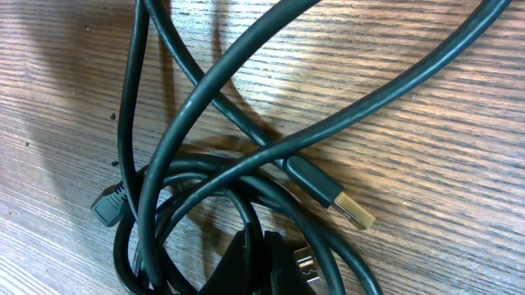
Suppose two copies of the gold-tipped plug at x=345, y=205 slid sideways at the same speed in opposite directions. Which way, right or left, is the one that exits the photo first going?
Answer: right
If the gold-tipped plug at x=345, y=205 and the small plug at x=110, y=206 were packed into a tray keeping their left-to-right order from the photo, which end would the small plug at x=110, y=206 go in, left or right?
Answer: left
